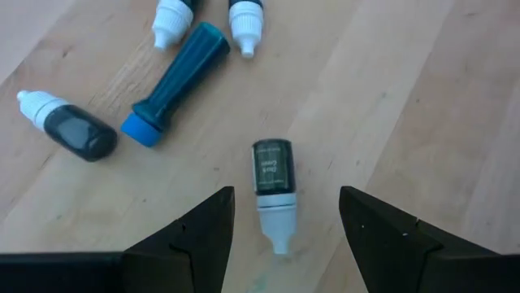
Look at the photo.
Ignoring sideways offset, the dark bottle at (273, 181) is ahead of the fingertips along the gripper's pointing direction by 7 millimetres.
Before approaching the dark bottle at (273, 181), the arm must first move 5 millimetres to the left and 3 millimetres up.
